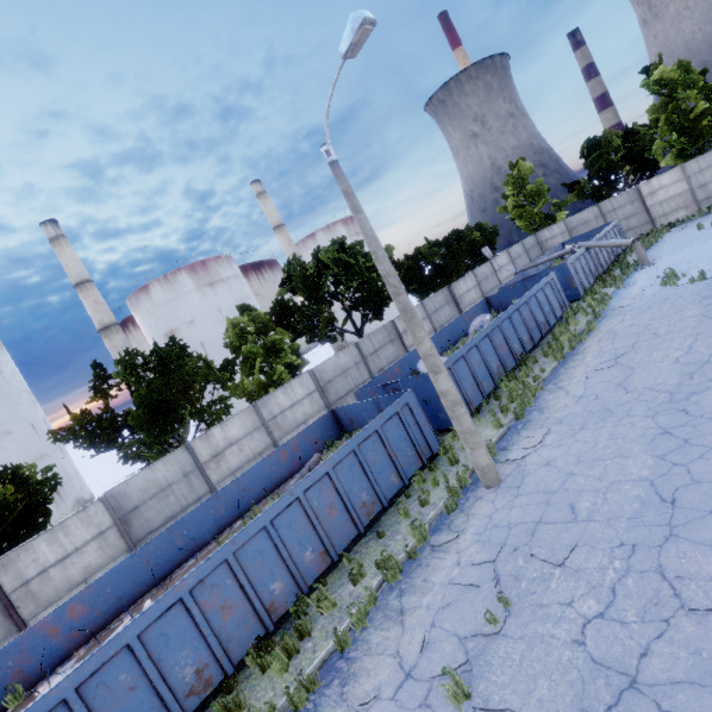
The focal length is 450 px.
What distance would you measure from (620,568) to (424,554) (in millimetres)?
4068

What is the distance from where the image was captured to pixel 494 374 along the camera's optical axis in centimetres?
1690

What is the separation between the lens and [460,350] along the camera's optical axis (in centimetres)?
1586

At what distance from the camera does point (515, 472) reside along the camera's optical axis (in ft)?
36.0

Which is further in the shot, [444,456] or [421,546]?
[444,456]

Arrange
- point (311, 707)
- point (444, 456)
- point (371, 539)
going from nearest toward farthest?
point (311, 707)
point (371, 539)
point (444, 456)

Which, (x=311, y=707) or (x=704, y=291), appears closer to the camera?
(x=311, y=707)

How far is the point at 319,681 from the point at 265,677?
153cm

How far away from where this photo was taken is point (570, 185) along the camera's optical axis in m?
38.0

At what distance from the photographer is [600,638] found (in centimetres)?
602

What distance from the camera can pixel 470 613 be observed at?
299 inches

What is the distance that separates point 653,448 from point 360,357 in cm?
1444

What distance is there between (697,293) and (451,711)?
54.8 feet

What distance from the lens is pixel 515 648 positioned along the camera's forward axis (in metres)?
6.52

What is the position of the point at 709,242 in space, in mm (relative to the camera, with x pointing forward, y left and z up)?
(21523, -18189, 5828)

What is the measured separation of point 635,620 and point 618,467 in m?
3.72

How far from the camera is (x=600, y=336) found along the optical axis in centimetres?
1683

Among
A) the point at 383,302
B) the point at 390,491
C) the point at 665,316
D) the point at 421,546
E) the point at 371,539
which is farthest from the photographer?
the point at 383,302

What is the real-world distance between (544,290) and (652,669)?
18.1 metres

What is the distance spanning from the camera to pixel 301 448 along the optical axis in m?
16.0

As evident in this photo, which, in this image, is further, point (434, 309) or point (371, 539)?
point (434, 309)

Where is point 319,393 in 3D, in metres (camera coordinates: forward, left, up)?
(20.28, 1.57, -1.64)

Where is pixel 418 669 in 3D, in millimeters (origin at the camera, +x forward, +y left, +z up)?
(7161, -1003, -4854)
